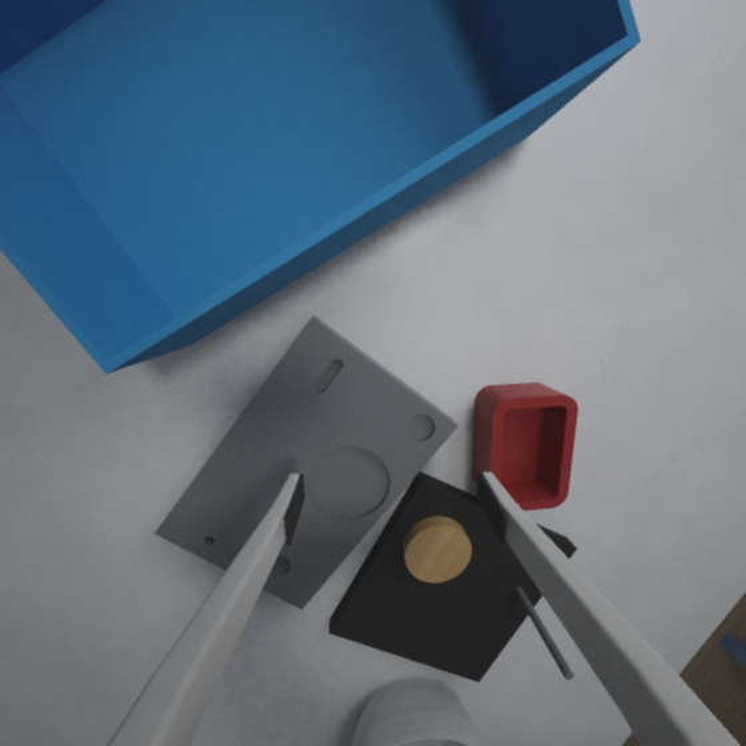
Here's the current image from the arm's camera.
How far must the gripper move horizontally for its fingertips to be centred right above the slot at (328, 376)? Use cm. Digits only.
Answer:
5.3
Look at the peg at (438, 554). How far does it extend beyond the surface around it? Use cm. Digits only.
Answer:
0.9
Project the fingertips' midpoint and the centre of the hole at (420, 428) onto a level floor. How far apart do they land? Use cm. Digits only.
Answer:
2.7
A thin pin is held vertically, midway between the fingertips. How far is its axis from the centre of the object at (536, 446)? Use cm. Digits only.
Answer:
9.3
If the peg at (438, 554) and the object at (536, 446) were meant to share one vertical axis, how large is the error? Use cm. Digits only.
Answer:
9.2
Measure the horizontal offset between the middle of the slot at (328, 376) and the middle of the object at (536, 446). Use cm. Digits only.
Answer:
13.4
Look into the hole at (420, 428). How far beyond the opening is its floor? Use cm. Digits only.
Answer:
0.4
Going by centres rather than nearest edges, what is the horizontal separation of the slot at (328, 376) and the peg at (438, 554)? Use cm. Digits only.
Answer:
14.4
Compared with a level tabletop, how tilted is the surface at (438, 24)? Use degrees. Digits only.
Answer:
0
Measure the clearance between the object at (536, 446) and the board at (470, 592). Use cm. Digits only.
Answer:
0.8
